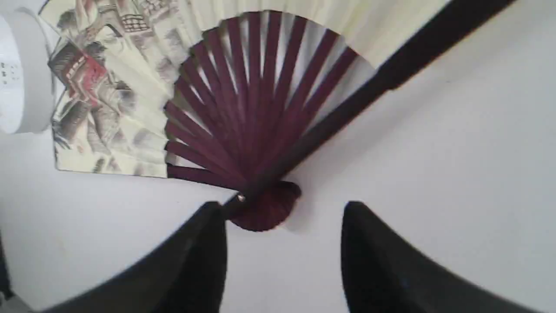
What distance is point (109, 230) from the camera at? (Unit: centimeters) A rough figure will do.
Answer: Around 42 centimetres
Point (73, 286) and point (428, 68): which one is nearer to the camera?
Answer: Point (428, 68)
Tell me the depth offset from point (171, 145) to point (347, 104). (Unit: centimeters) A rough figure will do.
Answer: Around -13 centimetres
